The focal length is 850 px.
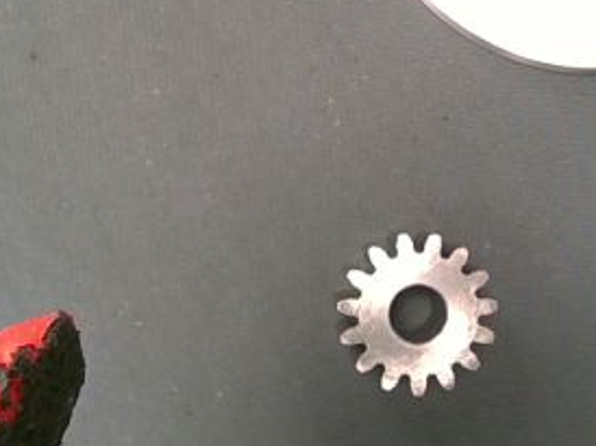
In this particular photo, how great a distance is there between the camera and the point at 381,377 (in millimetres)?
241

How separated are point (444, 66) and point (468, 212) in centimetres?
4.3

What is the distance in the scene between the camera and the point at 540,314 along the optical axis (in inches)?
9.50

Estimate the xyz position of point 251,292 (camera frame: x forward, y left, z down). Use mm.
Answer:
(241, 12, 19)

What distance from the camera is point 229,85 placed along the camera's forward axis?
0.240 metres

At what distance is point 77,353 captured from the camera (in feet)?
0.325

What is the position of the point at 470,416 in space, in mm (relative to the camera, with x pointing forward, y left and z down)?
(241, -49, 55)

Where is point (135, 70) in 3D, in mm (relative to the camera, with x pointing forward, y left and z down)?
(240, 45, -43)

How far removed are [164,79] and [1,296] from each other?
74 millimetres

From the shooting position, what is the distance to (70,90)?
0.788 ft

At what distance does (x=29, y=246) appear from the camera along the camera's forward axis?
24.1 centimetres

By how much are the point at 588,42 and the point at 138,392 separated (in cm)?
16.0

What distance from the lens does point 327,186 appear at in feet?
0.789

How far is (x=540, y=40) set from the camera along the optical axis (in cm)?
23.4

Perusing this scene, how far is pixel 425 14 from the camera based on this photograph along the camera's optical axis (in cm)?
24.0

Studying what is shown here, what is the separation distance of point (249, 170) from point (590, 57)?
0.103 m

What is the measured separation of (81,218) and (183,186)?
1.14 inches

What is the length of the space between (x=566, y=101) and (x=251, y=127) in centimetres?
9.2
